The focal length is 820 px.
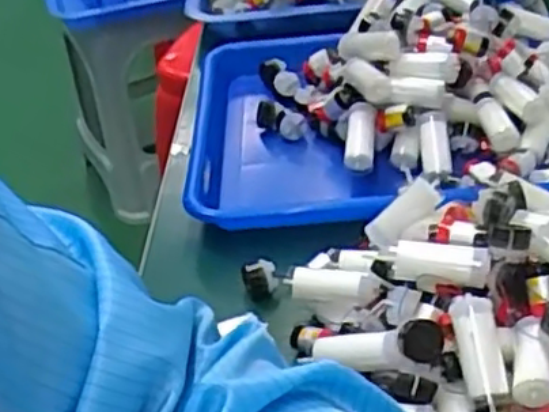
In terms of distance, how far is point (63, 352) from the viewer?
286 millimetres

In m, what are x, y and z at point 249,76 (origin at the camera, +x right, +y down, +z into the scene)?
(-0.021, -0.112, 0.736)

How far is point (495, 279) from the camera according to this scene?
0.417 meters

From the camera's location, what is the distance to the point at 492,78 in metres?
0.610

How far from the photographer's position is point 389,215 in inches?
19.89

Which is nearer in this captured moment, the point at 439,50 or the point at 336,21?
the point at 439,50

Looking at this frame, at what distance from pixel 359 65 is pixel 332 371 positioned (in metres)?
0.322

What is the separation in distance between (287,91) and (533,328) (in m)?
0.361

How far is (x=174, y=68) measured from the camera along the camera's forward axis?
1.535 m

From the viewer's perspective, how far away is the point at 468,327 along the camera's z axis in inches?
15.20

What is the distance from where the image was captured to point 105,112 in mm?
1879

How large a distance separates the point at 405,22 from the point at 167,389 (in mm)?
388

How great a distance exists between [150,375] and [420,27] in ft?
1.308

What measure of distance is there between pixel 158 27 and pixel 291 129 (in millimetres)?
1173

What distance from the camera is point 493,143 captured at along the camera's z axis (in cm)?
57.3

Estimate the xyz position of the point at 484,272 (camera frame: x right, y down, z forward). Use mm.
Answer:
(109, 34, 417)

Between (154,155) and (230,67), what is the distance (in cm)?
114.2

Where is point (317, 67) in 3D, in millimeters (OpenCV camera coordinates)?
(36, -111, 672)

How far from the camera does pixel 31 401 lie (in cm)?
27.3
